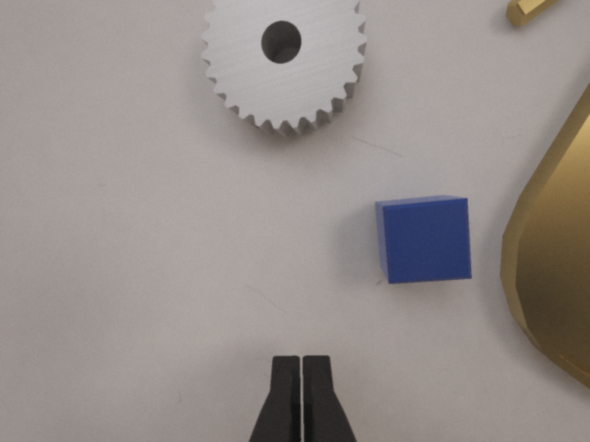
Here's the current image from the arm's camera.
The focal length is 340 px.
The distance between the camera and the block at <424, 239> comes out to 3.8 inches.
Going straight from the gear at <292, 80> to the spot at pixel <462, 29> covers 2.3 inches.
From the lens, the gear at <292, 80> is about 3.9 inches away.
